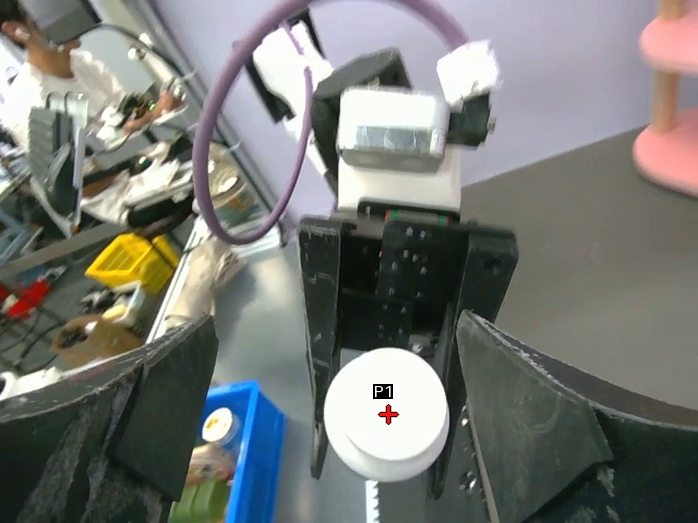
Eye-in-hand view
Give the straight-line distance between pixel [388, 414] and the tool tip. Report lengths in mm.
36
